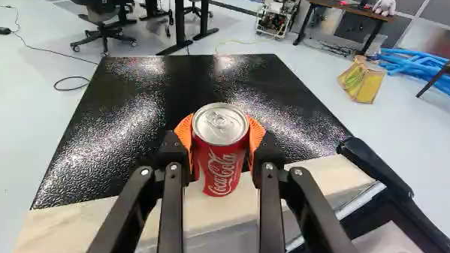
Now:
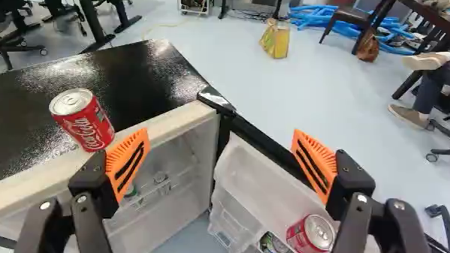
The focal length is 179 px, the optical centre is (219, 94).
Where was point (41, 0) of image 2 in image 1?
[142, 1]
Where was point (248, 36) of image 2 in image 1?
[325, 69]
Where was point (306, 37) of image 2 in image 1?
[397, 85]
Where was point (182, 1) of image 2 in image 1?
[260, 21]
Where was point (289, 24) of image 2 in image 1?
[377, 66]
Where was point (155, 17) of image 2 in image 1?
[230, 32]
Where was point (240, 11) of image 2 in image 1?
[317, 41]
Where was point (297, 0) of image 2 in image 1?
[392, 41]
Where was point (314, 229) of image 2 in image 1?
out of view
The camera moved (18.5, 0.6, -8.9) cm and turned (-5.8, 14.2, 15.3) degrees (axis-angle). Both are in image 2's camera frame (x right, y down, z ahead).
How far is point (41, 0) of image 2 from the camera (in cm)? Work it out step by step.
Same point in image 1: (142, 1)
Lens distortion: too large to triangulate
Depth by eye: about 291.1 cm
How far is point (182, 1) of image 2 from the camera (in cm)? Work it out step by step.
Same point in image 1: (260, 21)
Lens distortion: small
Without the rotation = (260, 21) rotated by (5.8, -14.2, -15.3) degrees = (193, -3)
Disparity in x = 193 - 182 = 11 px
Pixels from centre = 193 - 219 = -26 px
Depth = (focal length * move right - pixels from centre * move ahead) / disparity = (179 * 18.5 - (-26) * (-8.9)) / 11 = (3311.5 - 231.4) / 11 = 3080.1 / 11 = 280.0 cm
